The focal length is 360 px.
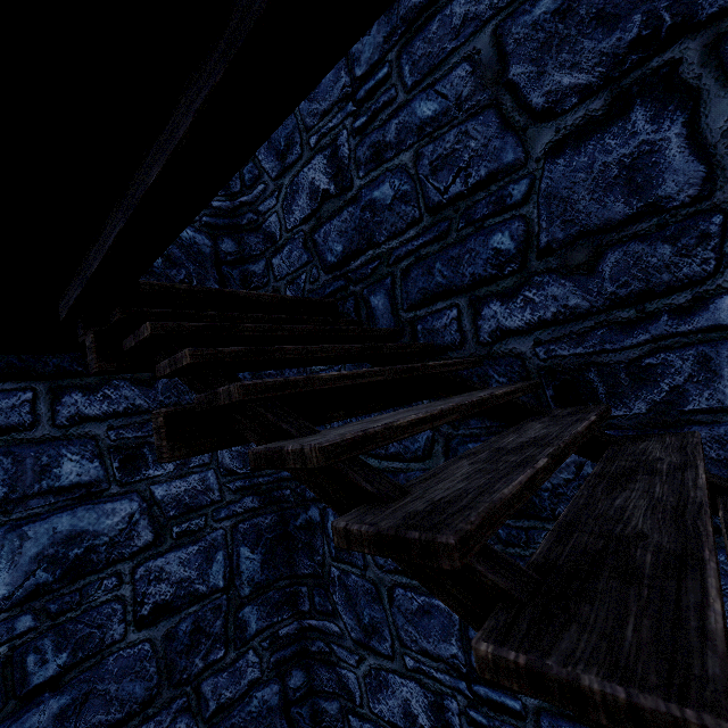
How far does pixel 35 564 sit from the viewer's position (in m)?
2.82

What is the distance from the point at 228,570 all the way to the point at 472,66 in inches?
197

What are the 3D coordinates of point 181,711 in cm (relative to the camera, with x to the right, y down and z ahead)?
(-166, 316, 331)

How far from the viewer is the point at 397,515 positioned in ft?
2.76

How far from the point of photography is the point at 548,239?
235cm

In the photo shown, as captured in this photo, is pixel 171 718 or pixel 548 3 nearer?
pixel 548 3

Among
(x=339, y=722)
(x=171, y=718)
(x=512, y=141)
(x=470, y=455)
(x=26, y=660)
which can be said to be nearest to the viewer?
(x=470, y=455)

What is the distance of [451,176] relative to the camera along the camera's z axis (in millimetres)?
2773

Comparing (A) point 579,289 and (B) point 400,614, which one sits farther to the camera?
(B) point 400,614

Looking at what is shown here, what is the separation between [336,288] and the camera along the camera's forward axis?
3.66m

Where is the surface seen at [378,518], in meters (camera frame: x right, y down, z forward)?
(0.03, 0.36, 0.85)

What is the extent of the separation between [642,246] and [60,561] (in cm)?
466

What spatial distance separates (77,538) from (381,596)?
8.88ft

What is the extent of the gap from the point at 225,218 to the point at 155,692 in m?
4.91

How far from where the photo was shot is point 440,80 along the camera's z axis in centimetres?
278

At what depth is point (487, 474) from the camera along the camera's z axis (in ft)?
3.41

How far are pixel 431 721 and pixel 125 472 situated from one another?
351cm

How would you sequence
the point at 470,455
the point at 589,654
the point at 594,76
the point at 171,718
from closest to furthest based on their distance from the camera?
the point at 589,654 → the point at 470,455 → the point at 594,76 → the point at 171,718

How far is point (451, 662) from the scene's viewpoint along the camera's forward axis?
3.02 m

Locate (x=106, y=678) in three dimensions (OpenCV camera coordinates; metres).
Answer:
(-2.11, 2.58, 2.98)

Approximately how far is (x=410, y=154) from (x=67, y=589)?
4.49 m

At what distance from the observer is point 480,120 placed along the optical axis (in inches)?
102

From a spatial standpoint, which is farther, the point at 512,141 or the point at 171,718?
the point at 171,718
